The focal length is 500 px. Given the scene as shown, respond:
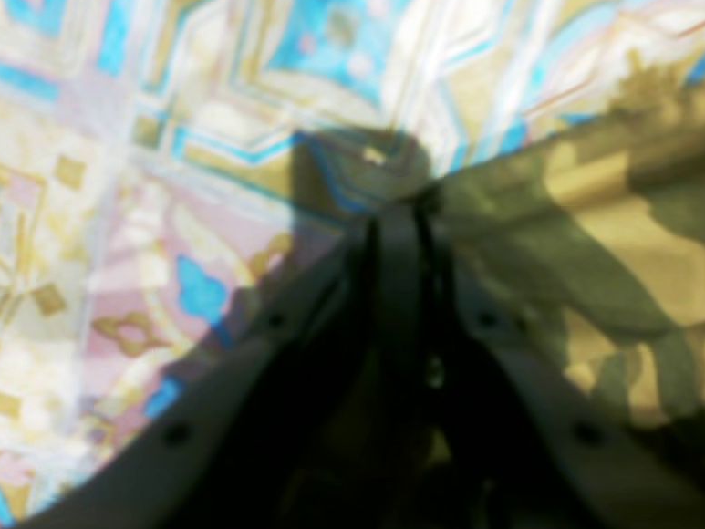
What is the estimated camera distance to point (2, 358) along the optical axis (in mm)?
139

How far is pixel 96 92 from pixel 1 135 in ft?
0.086

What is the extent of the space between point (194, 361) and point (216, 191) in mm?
46

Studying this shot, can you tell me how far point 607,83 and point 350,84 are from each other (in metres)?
0.058

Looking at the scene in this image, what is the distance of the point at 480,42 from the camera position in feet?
0.358

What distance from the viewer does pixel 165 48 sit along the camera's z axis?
116 millimetres

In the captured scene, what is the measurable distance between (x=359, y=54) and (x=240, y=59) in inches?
1.06

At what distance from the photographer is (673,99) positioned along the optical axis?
103 mm

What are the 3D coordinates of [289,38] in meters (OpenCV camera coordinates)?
(-0.014, -0.050, 0.113)

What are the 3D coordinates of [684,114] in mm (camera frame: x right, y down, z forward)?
(71, -32, 101)

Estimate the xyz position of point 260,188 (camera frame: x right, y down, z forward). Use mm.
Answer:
(-22, -18, 121)

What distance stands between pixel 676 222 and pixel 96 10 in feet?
0.448

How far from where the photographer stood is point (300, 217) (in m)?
0.122

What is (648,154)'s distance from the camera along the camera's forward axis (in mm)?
101

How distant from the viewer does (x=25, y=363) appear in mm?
139

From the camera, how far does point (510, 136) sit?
0.111 meters

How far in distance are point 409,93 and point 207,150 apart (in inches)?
1.93

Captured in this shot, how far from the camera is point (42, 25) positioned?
11.8cm
